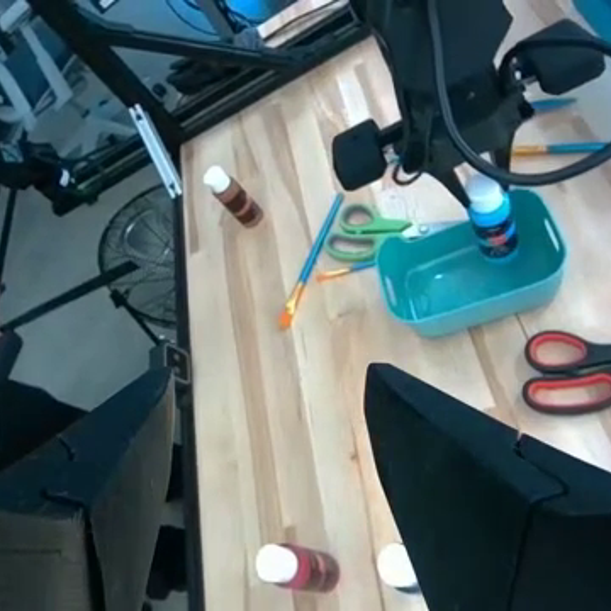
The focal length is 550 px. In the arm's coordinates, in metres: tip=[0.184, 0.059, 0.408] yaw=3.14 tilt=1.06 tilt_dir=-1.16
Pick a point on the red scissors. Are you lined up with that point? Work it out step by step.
Red scissors: at (598, 372)
Going straight down, the gripper lands at: (574, 574)
Gap right in the image ≈ 0.061 m
Gap up in the image ≈ 0.143 m
Image right, in the arm's axes = (cos(yaw), sin(yaw)) = (cos(3.14), sin(3.14)) = (-1.000, 0.002)
Image up, in the arm's axes = (-sin(yaw), cos(yaw)) = (-0.002, -1.000)
Move = gap right × image right + gap up × image up = 0.061 × (-1.000, 0.002) + 0.143 × (-0.002, -1.000) = (-0.061, -0.143) m
Target = tip + move = (0.184, 0.059) + (-0.061, -0.143) = (0.123, -0.084) m
Length of the move = √((-0.061)² + (-0.143)²) = 0.155 m
Lined up (within 0.02 m)? 0.155 ≥ 0.02, so no
